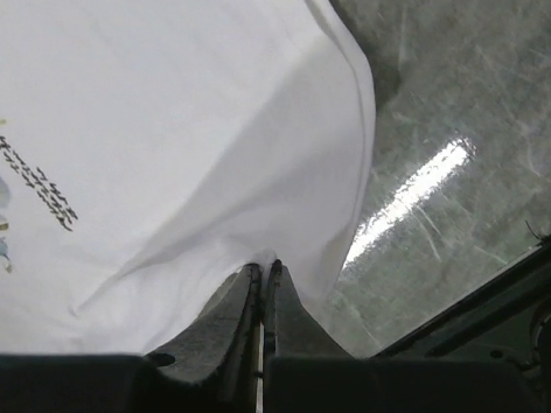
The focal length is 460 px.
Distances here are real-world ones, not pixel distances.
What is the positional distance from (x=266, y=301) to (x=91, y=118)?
0.23 meters

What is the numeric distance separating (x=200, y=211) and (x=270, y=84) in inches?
3.91

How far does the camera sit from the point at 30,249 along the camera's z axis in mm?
389

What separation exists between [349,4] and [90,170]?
0.675 feet

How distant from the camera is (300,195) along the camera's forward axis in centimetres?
26.0

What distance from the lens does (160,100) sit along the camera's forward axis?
0.27 m

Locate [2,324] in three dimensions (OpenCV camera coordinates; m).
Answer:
(-0.285, 0.124, 0.476)

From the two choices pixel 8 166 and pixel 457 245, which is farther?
pixel 8 166

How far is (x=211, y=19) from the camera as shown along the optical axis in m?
0.23

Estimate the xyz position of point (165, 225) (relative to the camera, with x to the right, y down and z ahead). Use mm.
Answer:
(-75, 13, 313)

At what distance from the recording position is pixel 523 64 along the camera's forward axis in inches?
7.45

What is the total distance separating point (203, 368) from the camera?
0.07m

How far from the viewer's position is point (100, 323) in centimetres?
40.1

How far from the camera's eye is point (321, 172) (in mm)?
246

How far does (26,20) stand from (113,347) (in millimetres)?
271

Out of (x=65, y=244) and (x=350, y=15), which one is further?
(x=65, y=244)

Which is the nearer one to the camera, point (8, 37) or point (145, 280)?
point (8, 37)

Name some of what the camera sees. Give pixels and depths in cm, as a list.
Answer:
- hem (365,117): 22.4 cm
